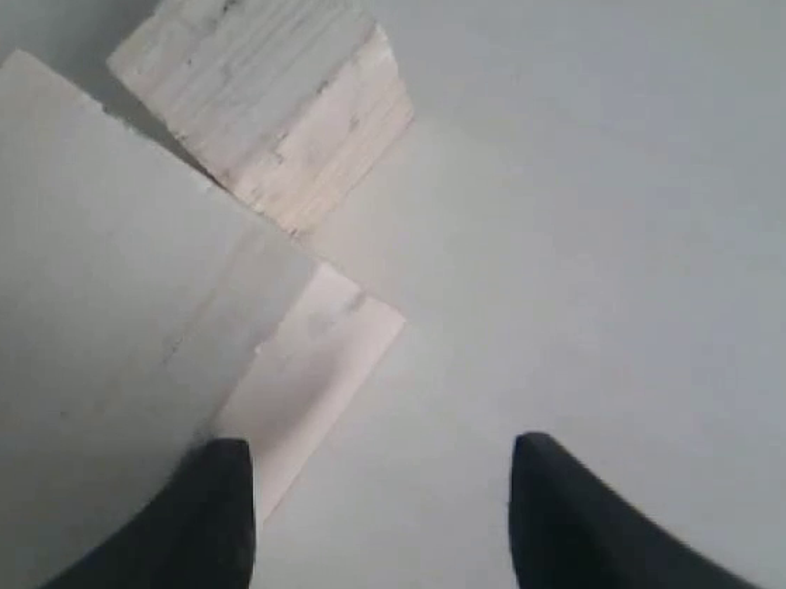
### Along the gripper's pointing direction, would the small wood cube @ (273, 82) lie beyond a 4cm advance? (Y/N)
Y

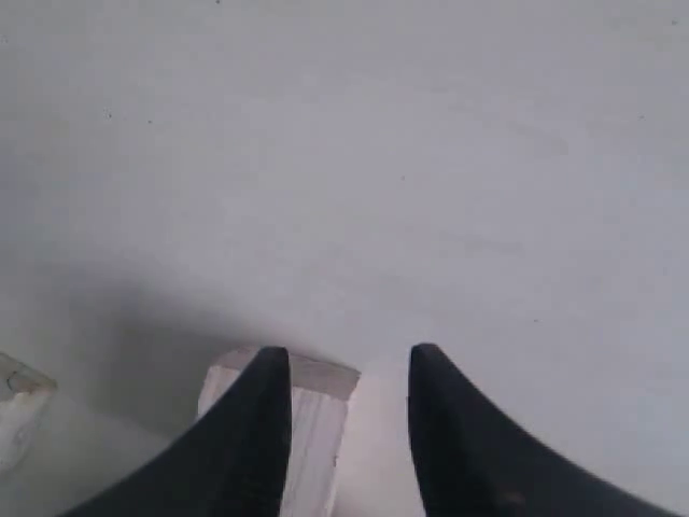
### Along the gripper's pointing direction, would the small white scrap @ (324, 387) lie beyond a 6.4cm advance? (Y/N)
N

